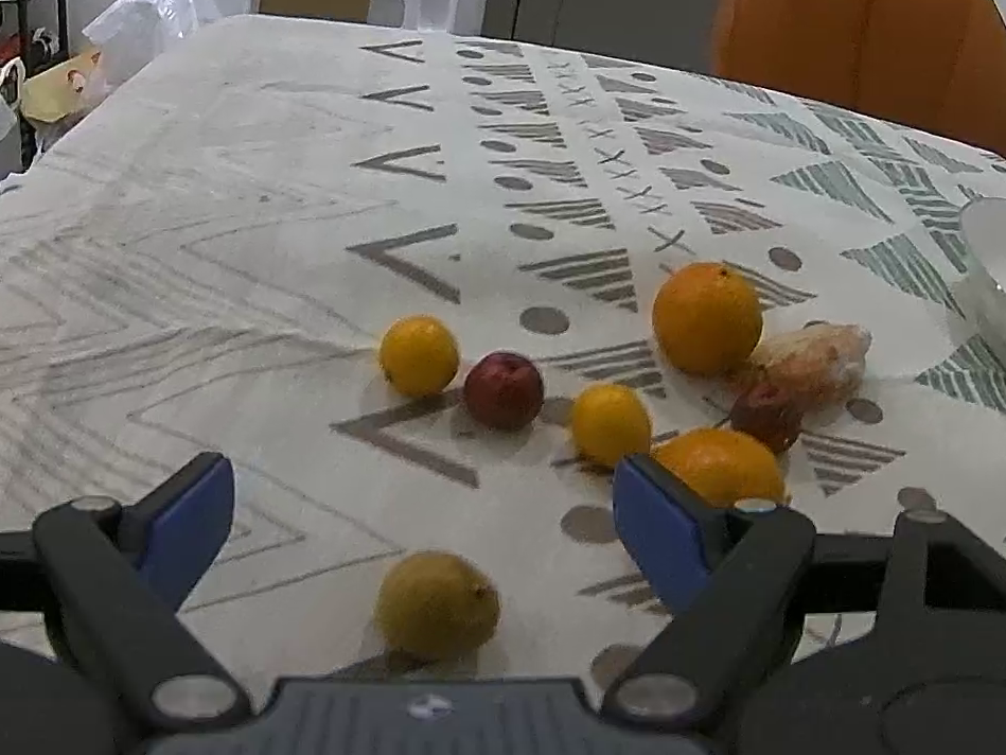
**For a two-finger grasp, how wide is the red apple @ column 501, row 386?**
2.4 centimeters

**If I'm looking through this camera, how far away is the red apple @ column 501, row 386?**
23.5 centimeters

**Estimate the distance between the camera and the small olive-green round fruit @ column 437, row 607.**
16.3 centimeters

